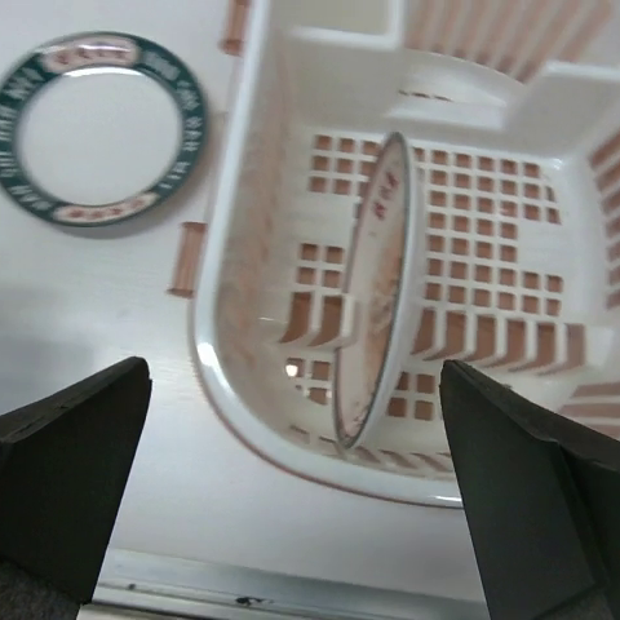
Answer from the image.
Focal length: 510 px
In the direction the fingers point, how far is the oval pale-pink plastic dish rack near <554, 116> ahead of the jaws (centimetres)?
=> 31.8 cm
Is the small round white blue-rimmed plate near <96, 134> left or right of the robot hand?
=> left
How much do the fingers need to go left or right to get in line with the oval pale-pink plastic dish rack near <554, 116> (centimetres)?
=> 20.9 cm right
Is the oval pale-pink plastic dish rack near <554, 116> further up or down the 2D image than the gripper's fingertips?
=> up
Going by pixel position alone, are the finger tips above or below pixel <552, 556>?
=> above
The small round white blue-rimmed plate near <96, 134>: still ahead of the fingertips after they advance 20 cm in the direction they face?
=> yes
